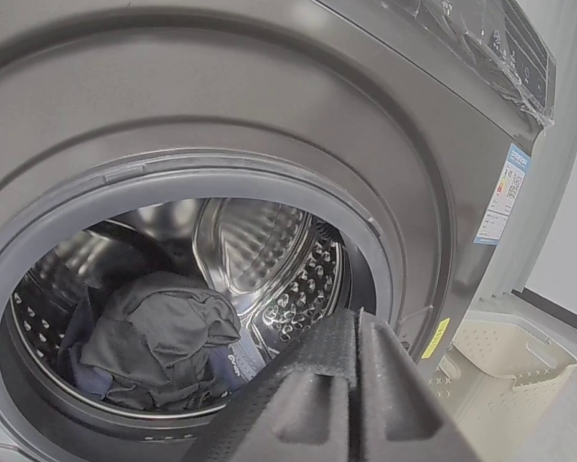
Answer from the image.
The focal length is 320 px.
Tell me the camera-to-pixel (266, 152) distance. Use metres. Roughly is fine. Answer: Approx. 0.18 metres.
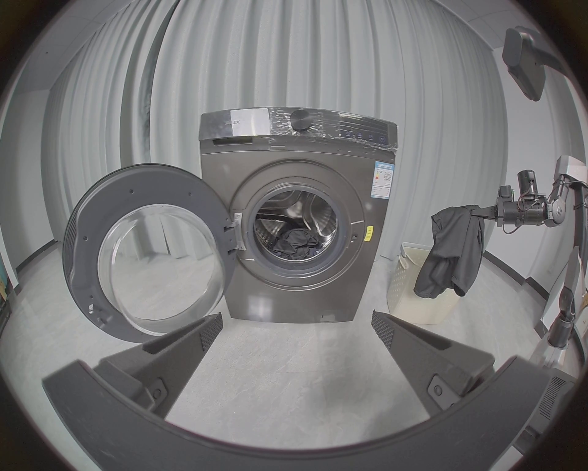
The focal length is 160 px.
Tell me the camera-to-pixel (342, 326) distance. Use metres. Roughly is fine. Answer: Approx. 0.68 metres.
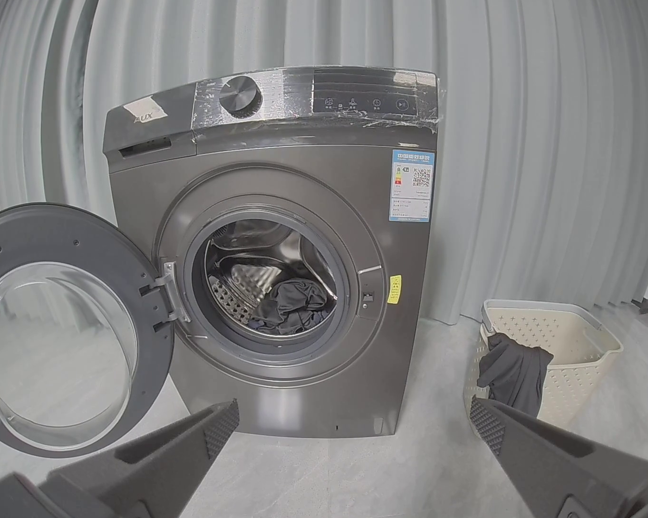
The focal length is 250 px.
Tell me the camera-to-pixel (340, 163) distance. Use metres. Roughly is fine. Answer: Approx. 0.36 metres.
